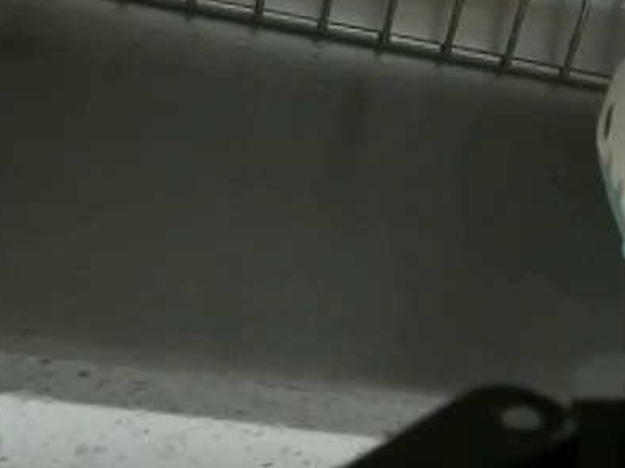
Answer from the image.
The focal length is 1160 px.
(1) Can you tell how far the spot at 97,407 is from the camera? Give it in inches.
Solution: approx. 12.5in
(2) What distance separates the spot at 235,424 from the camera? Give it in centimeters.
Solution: approx. 32.2cm
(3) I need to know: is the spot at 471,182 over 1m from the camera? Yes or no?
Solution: no
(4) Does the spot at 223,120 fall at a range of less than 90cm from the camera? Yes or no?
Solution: yes
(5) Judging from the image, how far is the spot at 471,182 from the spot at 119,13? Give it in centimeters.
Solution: approx. 16.0cm
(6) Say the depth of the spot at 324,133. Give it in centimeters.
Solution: approx. 46.3cm
